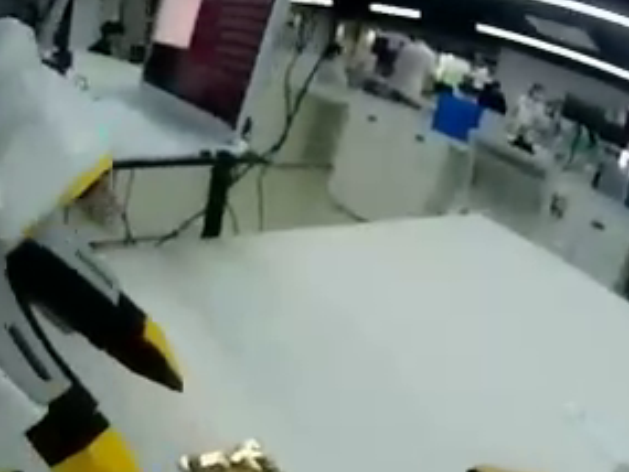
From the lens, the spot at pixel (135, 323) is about 22.0 cm away.
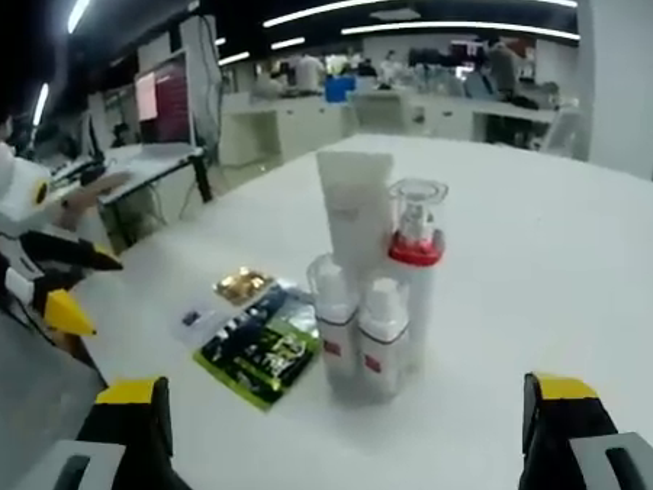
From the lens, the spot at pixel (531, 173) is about 68.5 cm away.
